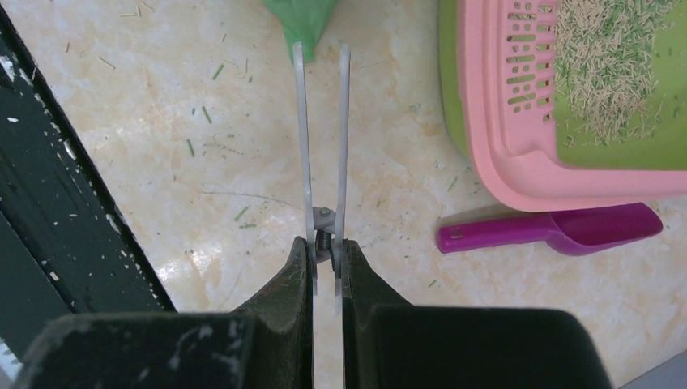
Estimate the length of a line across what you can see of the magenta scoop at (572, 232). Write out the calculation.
Real size ≈ 22.5 cm
Edges: (438, 247), (662, 223)
Size in the image = √((662 − 438)² + (247 − 223)²) = 225 px
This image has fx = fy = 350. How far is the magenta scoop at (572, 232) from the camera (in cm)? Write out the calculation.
Depth = focal length × real size ÷ size in the image = 350 × 22.5 ÷ 225 = 35.0 cm
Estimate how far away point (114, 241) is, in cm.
28.3
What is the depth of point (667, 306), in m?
0.460
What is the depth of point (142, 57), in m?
0.263
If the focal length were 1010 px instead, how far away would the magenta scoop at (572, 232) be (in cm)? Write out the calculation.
Depth = focal length × real size ÷ size in the image = 1010 × 22.5 ÷ 225 = 101.0 cm
